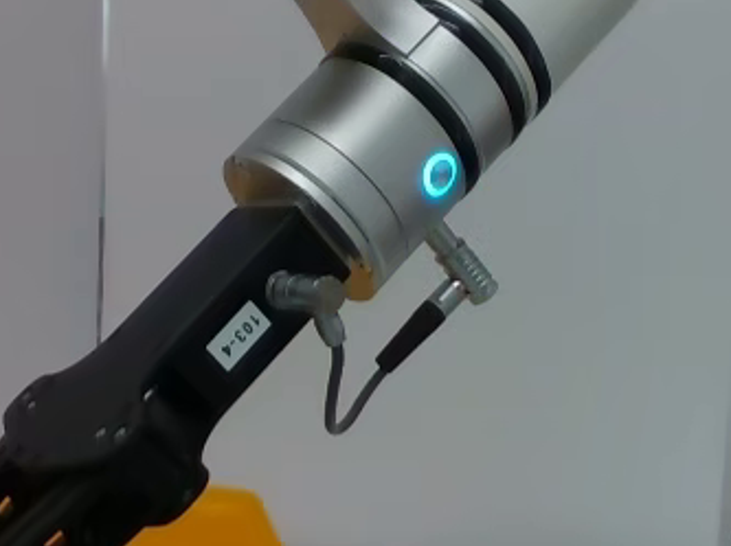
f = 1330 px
1. How far away from the viewer does the spot at x=271, y=288 sit? [centimeters]
The spot at x=271, y=288 sits 40.7 centimetres from the camera.
2. depth of the spot at x=696, y=150
[centimeters]
In camera coordinates, the spot at x=696, y=150 has a depth of 77.4 centimetres.
3. How far into the scene is the spot at x=547, y=360, counting from the camera? [centimeters]
The depth at the spot at x=547, y=360 is 80.4 centimetres.
4. Report the depth value at the spot at x=220, y=108. [centimeters]
As far as I can tell, the spot at x=220, y=108 is 84.5 centimetres from the camera.
5. How far from the camera would you say the spot at x=727, y=9 is? [centimeters]
From where the picture was taken, the spot at x=727, y=9 is about 76.5 centimetres away.
6. The spot at x=216, y=150 — depth? [centimeters]
The spot at x=216, y=150 sits 84.8 centimetres from the camera.
7. depth of the spot at x=233, y=47
[centimeters]
In this image, the depth of the spot at x=233, y=47 is roughly 84.0 centimetres.
8. what is distance between the spot at x=220, y=108 and the spot at x=216, y=150
[centimeters]
The spot at x=216, y=150 lies at a distance from the spot at x=220, y=108 of about 2.6 centimetres.
